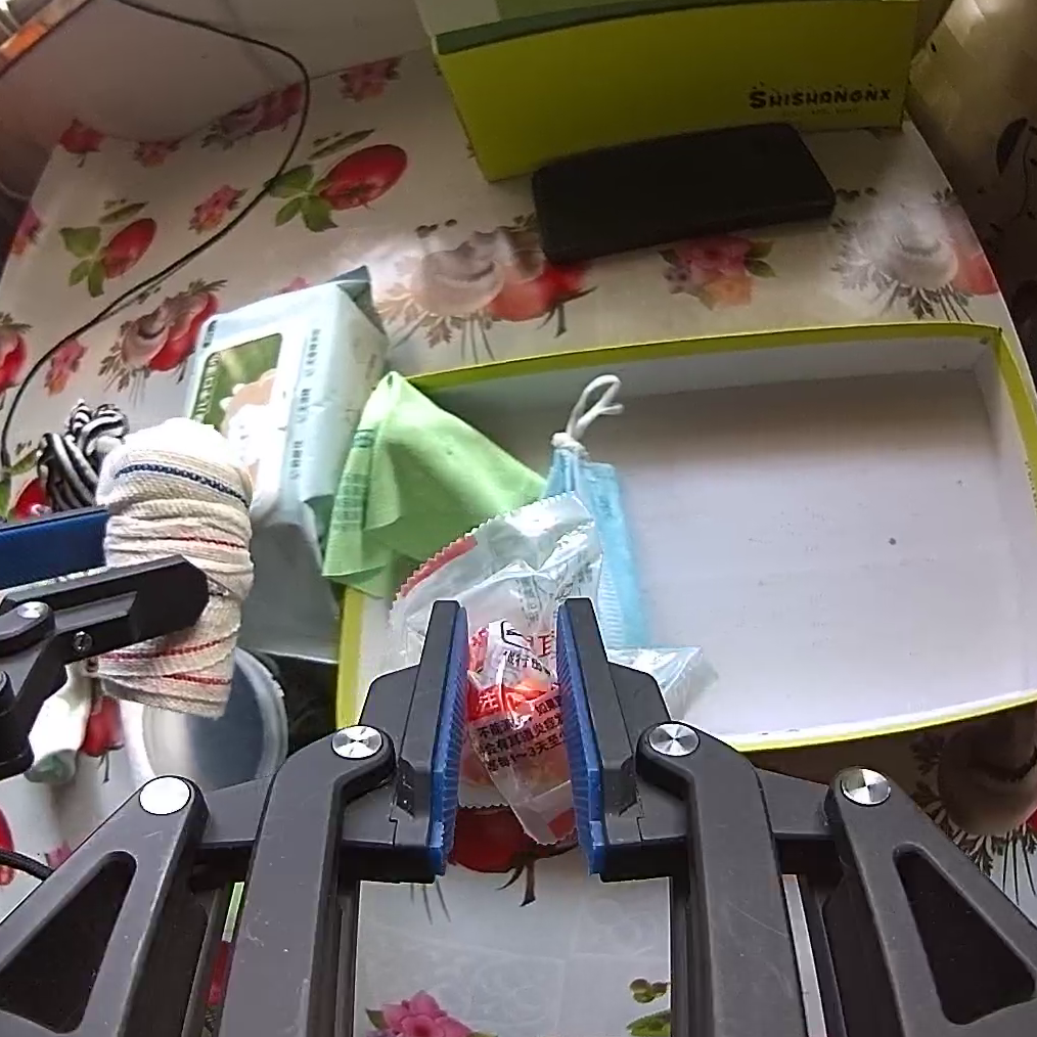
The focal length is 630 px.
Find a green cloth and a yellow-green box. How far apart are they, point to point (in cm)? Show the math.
Green cloth: at (423, 475), depth ≈ 24.7 cm
Yellow-green box: at (826, 63), depth ≈ 27.1 cm
Gap in the image plane ≈ 31.4 cm
Depth gap = 27.1 - 24.7 = 2.4 cm
Straight-line distance = √(gap in the image plane² + depth gap²) = √(31.4² + 2.4²) = 31.5 cm
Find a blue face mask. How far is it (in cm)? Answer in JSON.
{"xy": [634, 627], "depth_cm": 21.2}
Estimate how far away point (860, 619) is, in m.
0.209
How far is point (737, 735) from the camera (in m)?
0.205
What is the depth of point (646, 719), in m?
0.086
